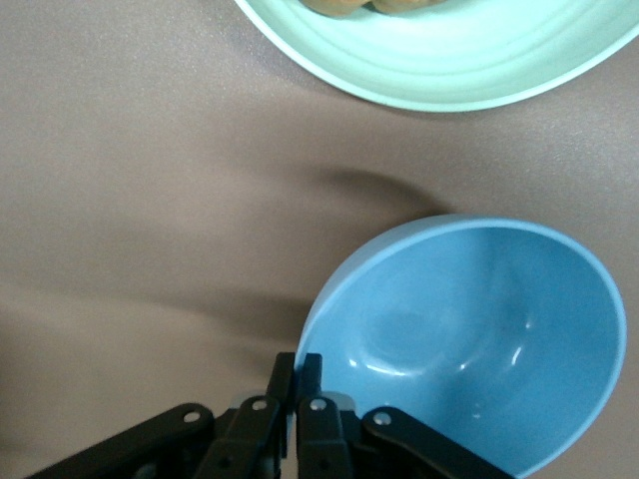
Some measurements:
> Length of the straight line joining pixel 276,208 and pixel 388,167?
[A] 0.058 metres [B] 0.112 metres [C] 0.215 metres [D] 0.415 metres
A
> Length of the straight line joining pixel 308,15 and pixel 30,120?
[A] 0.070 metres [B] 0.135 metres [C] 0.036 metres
B
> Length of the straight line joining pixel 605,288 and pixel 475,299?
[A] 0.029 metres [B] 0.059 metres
B
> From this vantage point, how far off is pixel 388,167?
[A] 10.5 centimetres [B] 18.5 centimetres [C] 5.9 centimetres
B
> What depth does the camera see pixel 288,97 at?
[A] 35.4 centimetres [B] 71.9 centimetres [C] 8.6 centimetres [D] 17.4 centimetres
D
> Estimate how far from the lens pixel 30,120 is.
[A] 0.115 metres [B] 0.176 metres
B
